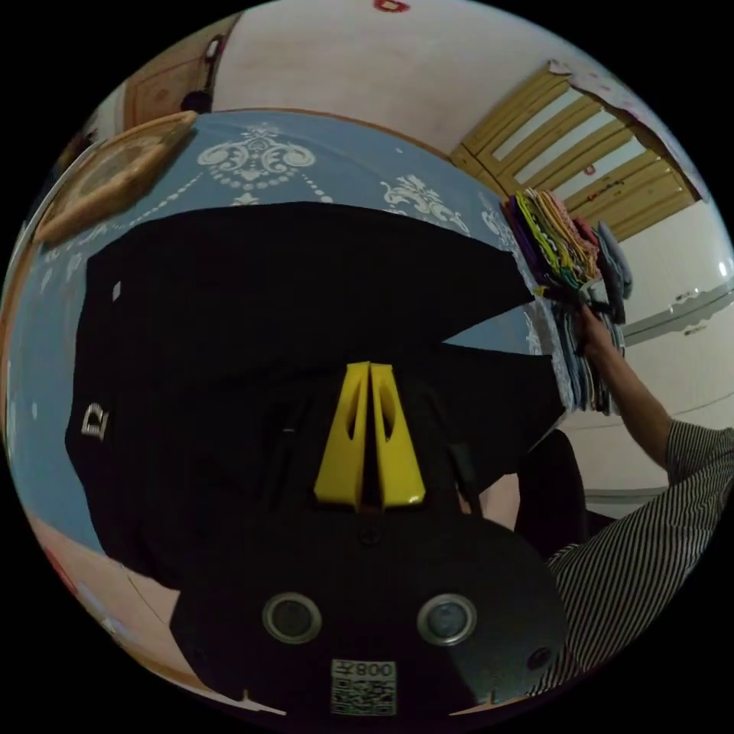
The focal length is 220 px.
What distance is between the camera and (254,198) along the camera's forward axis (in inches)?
10.60

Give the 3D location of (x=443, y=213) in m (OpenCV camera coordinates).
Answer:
(0.199, -0.446, 0.479)

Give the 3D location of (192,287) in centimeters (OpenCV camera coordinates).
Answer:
(-22.4, -11.0, 20.0)

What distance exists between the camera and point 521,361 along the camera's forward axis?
47.1cm

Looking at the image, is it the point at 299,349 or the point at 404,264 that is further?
the point at 404,264

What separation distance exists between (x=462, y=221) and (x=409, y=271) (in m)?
0.377

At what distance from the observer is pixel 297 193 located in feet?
1.002

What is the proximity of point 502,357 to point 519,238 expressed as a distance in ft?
2.281

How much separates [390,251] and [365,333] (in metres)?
0.172

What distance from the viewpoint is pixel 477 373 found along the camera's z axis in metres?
0.382

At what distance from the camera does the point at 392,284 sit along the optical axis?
1.092 feet

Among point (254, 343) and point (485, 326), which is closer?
point (254, 343)

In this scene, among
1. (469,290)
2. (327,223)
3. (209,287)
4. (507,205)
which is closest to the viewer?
(209,287)

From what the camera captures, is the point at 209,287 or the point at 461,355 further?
the point at 461,355

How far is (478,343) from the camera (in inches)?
15.94

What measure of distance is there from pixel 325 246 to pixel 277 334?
0.157 metres

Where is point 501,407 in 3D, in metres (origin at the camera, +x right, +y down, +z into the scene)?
(0.269, 0.068, 0.397)

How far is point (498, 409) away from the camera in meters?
0.391

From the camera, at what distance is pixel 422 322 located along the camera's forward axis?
347mm

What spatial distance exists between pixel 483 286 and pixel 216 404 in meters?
0.568

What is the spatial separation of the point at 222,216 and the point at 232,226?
0.028m

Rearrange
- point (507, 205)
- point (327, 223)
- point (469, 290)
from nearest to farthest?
point (327, 223), point (469, 290), point (507, 205)

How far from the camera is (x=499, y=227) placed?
64.6 centimetres
